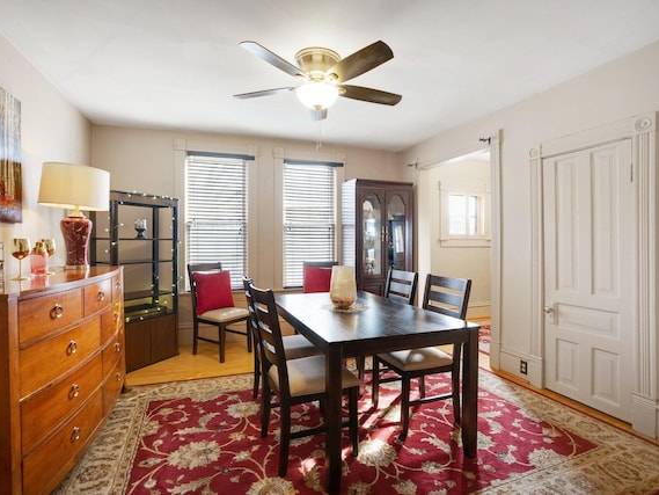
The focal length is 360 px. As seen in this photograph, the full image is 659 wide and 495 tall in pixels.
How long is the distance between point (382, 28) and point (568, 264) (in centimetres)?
229

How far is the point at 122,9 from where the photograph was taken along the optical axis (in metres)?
2.02

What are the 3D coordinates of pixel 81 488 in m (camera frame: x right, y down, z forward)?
(-1.24, 1.21, 1.81)

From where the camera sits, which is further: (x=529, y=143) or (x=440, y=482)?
(x=529, y=143)

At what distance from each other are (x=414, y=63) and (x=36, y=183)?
9.69 ft

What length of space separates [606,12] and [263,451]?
3.18 metres

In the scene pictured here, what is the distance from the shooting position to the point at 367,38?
7.52 feet

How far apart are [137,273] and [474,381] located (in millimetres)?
3591

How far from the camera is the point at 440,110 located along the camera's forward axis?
11.7 ft

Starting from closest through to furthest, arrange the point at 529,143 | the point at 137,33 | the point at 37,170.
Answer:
the point at 137,33 → the point at 37,170 → the point at 529,143

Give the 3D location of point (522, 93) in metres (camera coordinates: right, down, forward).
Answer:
(1.67, -1.33, 3.12)

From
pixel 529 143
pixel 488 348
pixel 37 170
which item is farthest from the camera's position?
pixel 488 348

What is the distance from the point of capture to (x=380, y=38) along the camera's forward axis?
2.31m

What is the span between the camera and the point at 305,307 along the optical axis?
2502mm

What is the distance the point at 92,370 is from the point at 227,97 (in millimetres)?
2403

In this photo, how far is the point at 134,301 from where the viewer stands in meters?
3.91

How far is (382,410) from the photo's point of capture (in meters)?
2.61

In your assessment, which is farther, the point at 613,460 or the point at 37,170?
the point at 37,170

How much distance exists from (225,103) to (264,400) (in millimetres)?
2629

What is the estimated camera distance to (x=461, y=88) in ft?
10.0

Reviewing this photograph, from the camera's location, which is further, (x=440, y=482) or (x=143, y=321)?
(x=143, y=321)

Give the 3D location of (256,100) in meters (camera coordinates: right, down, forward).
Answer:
(-0.67, -1.35, 3.32)

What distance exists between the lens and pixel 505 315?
346 cm
